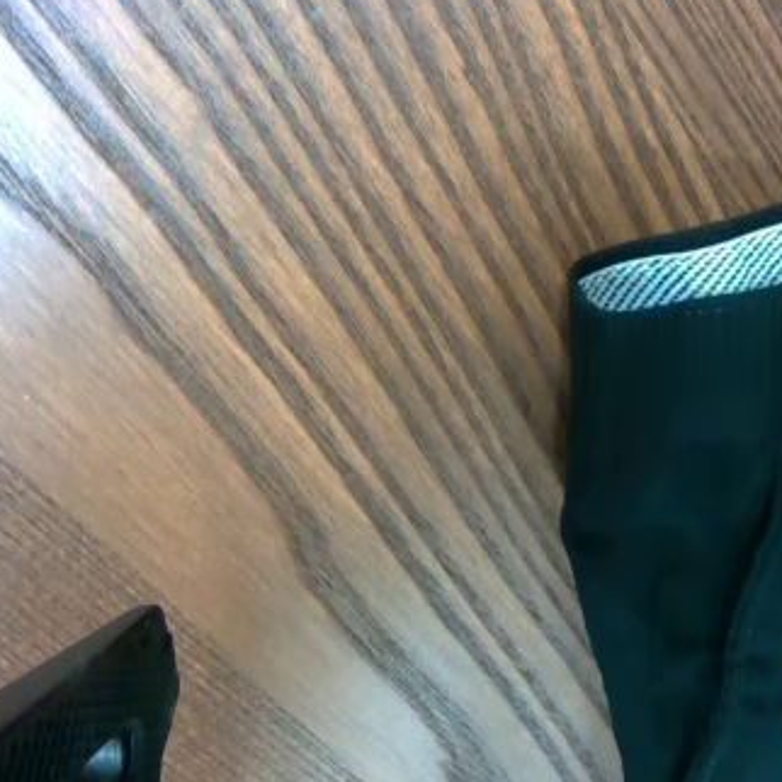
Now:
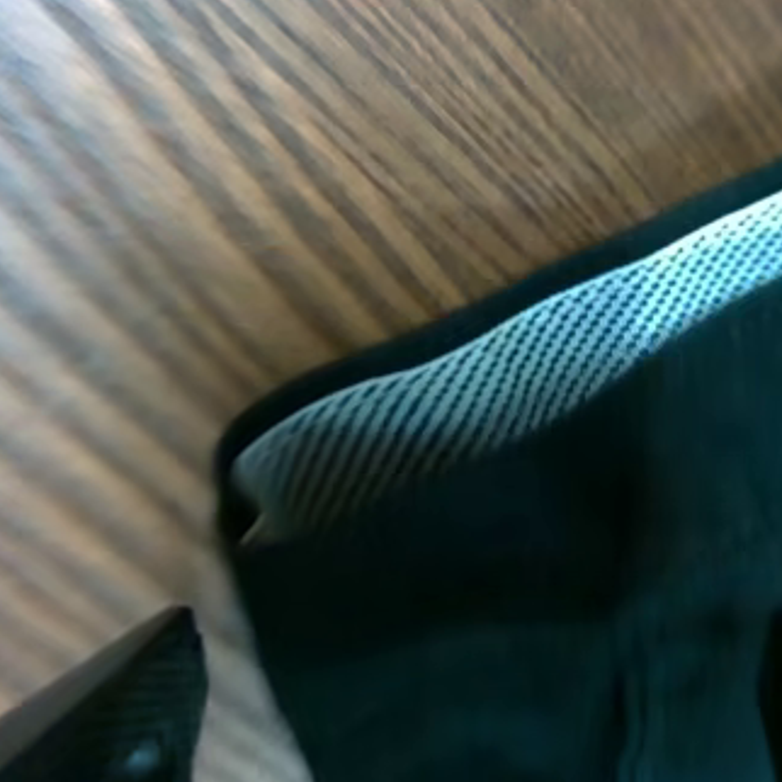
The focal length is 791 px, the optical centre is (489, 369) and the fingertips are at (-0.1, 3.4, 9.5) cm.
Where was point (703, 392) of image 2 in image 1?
out of view
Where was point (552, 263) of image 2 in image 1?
out of view
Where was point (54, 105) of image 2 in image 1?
[529, 60]
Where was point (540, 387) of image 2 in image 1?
[759, 280]
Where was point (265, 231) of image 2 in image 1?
[619, 152]
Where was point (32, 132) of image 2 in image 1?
[515, 74]
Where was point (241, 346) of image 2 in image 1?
[586, 218]
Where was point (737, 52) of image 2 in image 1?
out of view
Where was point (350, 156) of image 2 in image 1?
[679, 116]
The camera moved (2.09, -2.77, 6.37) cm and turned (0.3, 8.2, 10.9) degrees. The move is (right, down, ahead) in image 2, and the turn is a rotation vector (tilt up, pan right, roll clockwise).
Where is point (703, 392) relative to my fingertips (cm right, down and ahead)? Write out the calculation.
Same point in image 1: out of view, so can't triangulate
Depth by eye ≈ 10.9 cm
Right of the camera = (x − centre x) × depth ÷ focal length = (703 − 489) × 10.9 ÷ 791 = 2.9 cm
Down from the camera = (y − centre y) × depth ÷ focal length = (392 − 369) × 10.9 ÷ 791 = 0.3 cm
Offset = (right, down, depth) − fingertips = (2.9, 0.3, 10.9) − (-0.1, 3.4, 9.5) = (3.0, -3.1, 1.4) cm
Is that point where the fingertips would close? no
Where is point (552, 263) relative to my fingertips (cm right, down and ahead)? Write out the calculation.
Same point in image 1: out of view, so can't triangulate
Depth by eye ≈ 10.3 cm
Right of the camera = (x − centre x) × depth ÷ focal length = (552 − 489) × 10.3 ÷ 791 = 0.8 cm
Down from the camera = (y − centre y) × depth ÷ focal length = (263 − 369) × 10.3 ÷ 791 = -1.4 cm
Offset = (right, down, depth) − fingertips = (0.8, -1.4, 10.3) − (-0.1, 3.4, 9.5) = (0.9, -4.8, 0.8) cm
Is that point where the fingertips would close? no
